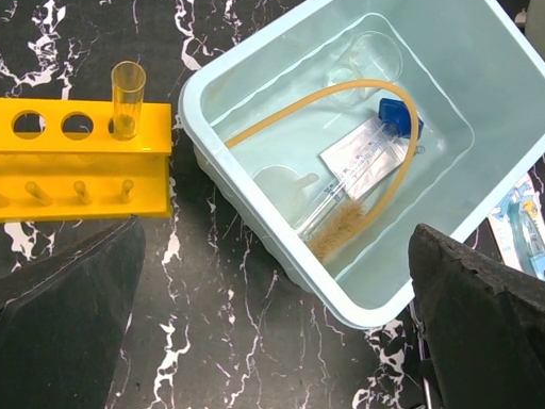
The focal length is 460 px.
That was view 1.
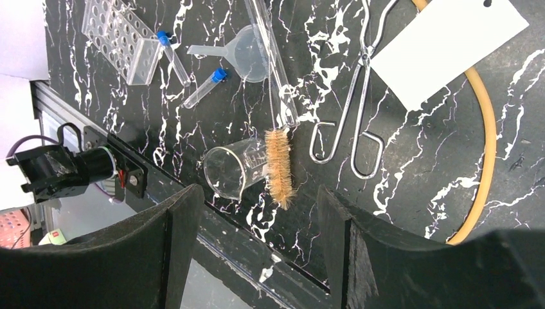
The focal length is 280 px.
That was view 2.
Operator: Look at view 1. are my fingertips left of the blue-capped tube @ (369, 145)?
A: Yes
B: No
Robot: A
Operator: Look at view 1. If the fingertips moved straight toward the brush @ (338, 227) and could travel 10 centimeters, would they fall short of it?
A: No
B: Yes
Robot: B
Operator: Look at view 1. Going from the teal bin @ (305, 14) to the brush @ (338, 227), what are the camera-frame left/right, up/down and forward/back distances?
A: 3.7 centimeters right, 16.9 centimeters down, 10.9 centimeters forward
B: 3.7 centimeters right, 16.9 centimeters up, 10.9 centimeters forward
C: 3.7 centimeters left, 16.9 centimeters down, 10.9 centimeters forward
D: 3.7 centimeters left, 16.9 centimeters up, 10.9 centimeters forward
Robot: A
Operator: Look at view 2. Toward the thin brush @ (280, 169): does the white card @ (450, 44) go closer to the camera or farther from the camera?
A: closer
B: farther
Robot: B
